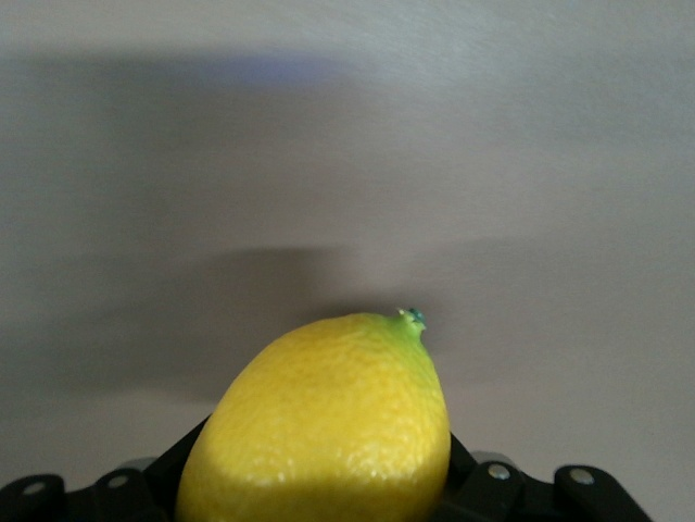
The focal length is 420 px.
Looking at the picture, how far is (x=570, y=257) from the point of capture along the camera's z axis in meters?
0.183

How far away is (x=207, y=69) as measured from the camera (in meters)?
0.141

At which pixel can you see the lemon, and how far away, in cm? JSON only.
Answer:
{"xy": [327, 429], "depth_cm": 10.2}

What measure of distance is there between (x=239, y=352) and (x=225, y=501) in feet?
0.316

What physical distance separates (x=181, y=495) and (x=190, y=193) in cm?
10.4

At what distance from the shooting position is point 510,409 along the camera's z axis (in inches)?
8.43

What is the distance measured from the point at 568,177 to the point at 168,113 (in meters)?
0.154

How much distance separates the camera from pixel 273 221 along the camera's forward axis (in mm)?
164

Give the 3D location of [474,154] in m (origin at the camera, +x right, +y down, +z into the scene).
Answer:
(0.048, -0.041, 0.161)

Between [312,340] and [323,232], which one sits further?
[323,232]

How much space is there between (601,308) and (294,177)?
6.01 inches

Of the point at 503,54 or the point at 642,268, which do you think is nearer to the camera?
the point at 503,54

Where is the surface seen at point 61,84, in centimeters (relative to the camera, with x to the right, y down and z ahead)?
(-9.6, -6.0, 13.9)

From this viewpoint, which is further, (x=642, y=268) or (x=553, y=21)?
(x=642, y=268)

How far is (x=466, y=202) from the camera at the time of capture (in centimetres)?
16.9

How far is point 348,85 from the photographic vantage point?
0.484 ft

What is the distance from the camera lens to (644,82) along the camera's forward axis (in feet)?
0.513

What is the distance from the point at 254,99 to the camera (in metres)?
0.146
